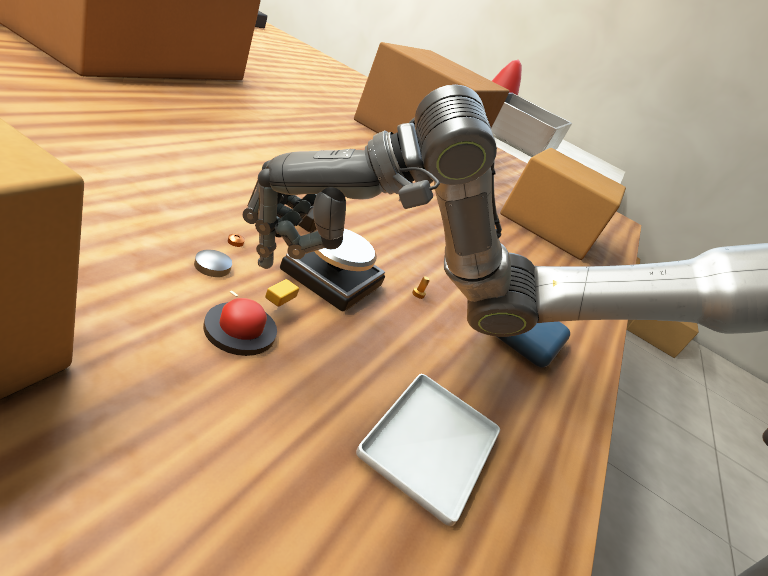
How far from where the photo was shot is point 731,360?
130.43 inches

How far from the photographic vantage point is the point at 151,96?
116.3 cm

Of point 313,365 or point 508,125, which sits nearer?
point 313,365

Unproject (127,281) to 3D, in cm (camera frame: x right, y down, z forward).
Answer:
(-33.0, -0.8, 64.5)

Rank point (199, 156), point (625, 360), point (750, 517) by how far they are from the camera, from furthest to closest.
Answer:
point (625, 360) > point (750, 517) > point (199, 156)

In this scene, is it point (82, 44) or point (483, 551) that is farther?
point (82, 44)

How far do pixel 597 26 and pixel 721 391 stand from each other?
7.521ft

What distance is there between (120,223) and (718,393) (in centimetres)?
321.6

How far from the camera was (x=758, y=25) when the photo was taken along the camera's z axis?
271.3 centimetres

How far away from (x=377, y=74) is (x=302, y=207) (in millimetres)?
1132

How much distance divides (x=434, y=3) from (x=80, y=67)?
115.90 inches

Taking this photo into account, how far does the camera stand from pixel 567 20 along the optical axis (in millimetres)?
3110

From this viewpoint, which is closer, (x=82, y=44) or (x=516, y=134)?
(x=82, y=44)

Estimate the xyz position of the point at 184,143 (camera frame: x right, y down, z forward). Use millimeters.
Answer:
(-410, -297, 1030)

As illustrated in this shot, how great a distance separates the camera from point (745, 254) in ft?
2.165

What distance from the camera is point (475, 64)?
344.1cm

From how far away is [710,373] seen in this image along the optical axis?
3.049 metres

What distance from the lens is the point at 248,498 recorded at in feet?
1.552

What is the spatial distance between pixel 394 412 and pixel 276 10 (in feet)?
13.794

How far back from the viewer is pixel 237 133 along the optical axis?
46.41 inches

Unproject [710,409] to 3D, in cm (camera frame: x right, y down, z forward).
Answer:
(174.5, 64.9, 267.8)

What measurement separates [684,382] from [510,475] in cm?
269.4

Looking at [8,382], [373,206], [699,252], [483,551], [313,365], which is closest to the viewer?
[8,382]
